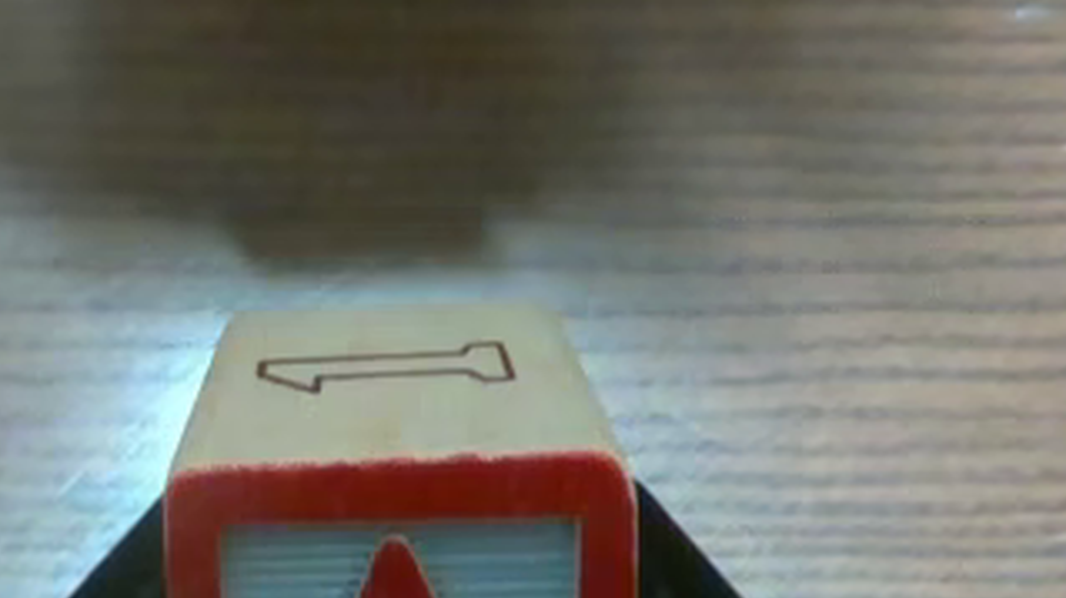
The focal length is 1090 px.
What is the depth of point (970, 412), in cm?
13.4
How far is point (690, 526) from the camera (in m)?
0.135
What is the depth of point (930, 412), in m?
0.134
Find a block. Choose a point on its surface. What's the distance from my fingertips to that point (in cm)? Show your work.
Where the fingertips would meet: at (372, 549), depth ≈ 9.5 cm
Block: at (399, 492), depth ≈ 6.8 cm
Ahead = object depth - fingertip depth = 6.8 - 9.5 = -2.7 cm
Right of the fingertips ≈ 0.2 cm
Down from the fingertips ≈ -1.3 cm
Distance = √(ahead² + right² + down²) = √((-2.7)² + 0.2² + (-1.3)²) = 3.0 cm
